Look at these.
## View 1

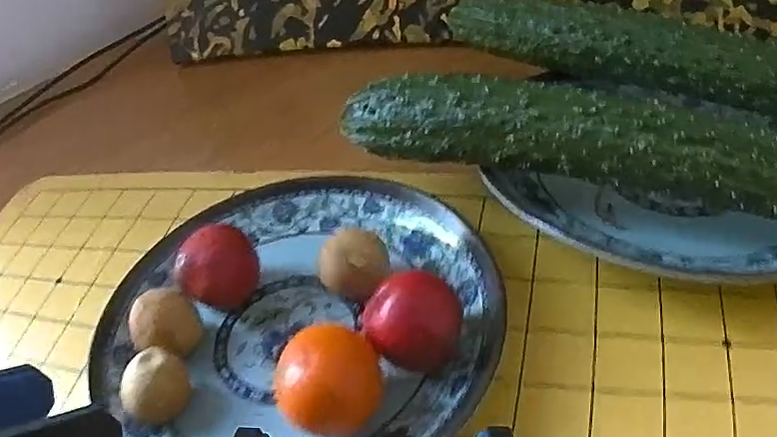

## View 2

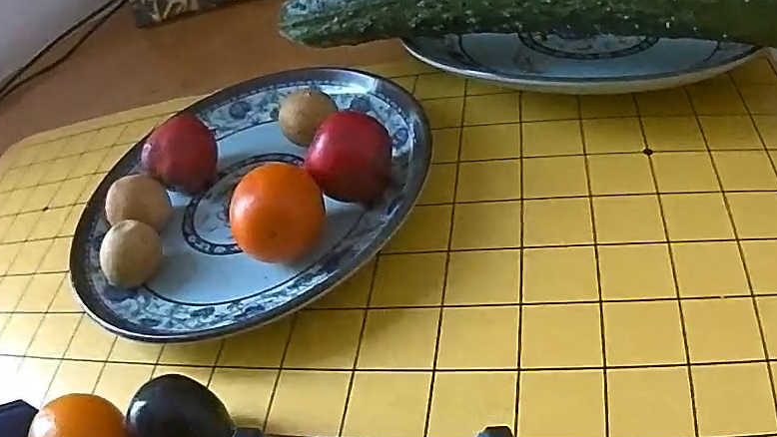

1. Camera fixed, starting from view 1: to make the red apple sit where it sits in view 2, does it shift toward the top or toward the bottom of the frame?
toward the top
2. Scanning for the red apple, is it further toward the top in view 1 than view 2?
no
